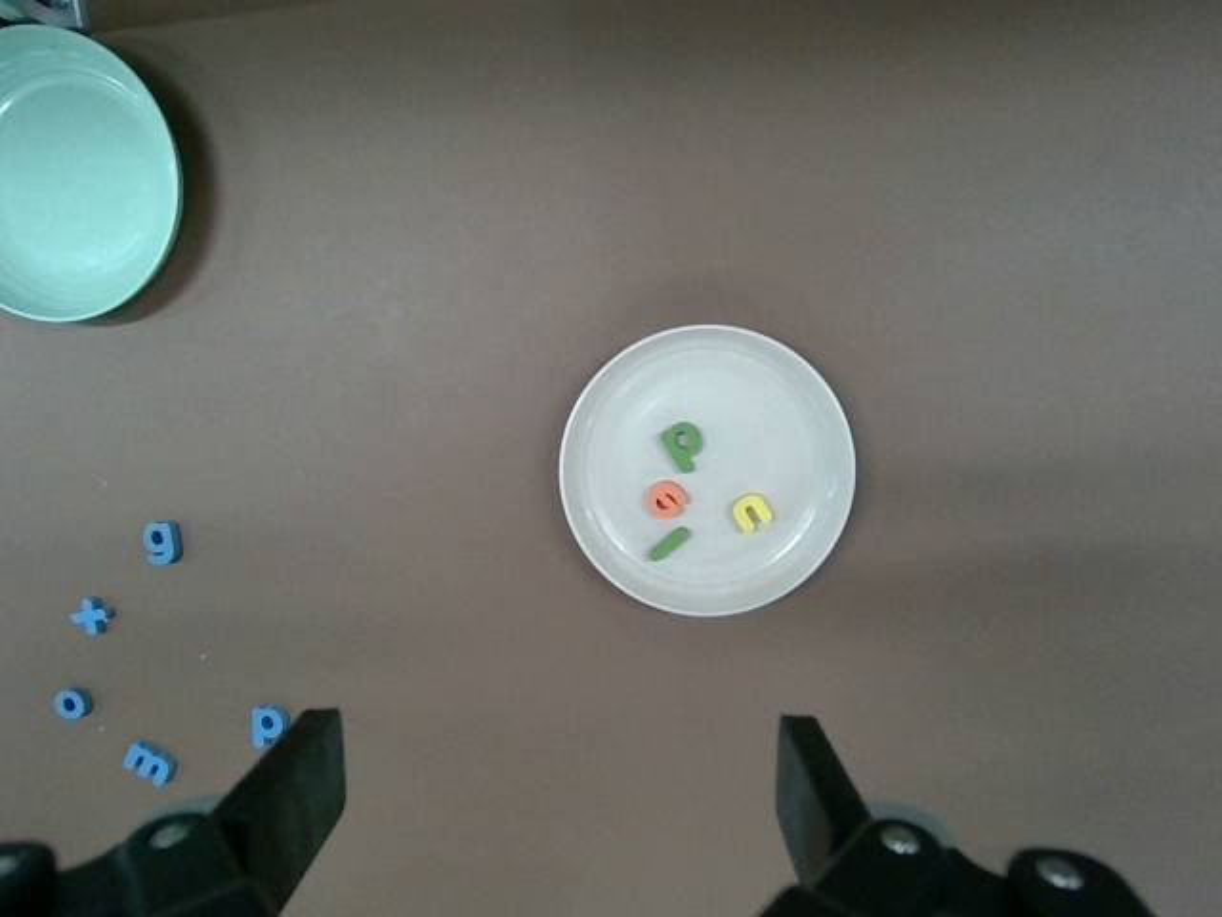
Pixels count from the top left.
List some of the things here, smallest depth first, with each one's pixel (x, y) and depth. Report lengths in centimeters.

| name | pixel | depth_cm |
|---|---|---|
| white plate | [768, 495] | 51.4 |
| mint green plate | [90, 170] | 53.3 |
| blue plus sign | [92, 614] | 58.2 |
| blue letter m | [151, 763] | 59.2 |

